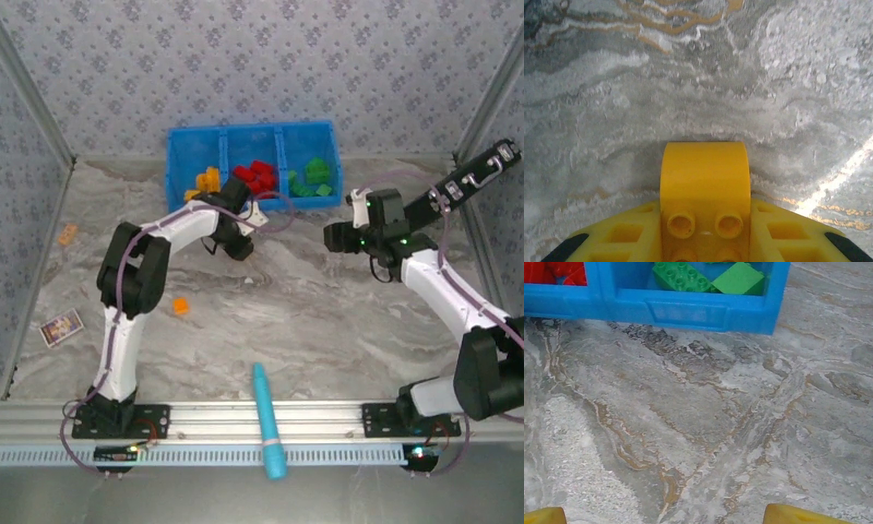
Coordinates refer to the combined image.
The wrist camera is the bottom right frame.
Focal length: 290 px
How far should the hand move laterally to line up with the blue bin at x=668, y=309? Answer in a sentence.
It comes to 0.6 cm to the right.

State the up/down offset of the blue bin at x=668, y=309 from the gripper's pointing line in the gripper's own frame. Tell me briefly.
Looks like 4.6 cm up.

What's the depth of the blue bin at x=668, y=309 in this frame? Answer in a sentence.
It's roughly 25.1 cm from the lens.

